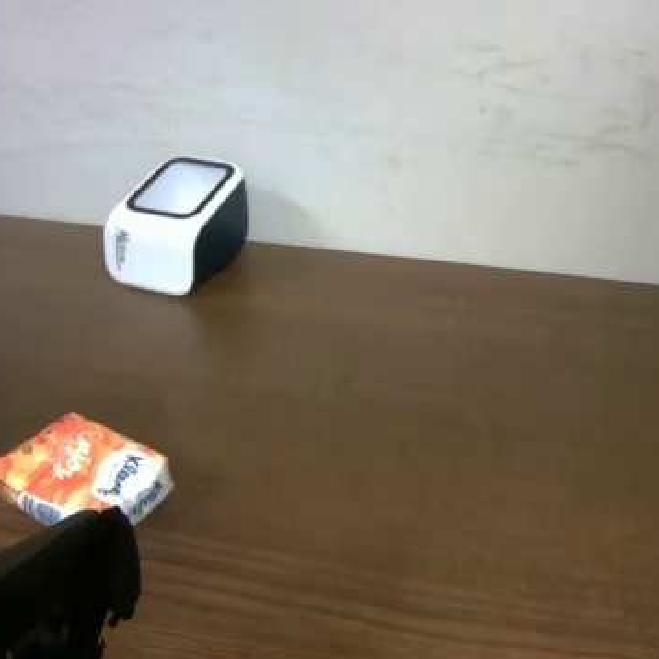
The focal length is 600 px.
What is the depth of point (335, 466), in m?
0.351
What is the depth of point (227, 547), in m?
0.296
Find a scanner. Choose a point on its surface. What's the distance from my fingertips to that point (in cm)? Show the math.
Where the fingertips would meet: at (411, 548), depth ≈ 9.5 cm
Scanner: at (175, 225), depth ≈ 50.2 cm
Ahead = object depth − fingertip depth = 50.2 − 9.5 = 40.7 cm
Right of the fingertips ≈ -19.9 cm
Down from the fingertips ≈ -12.2 cm
Straight-line distance = √(ahead² + right² + down²) = √(40.7² + (-19.9)² + (-12.2)²) = 46.9 cm
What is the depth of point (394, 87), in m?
0.550
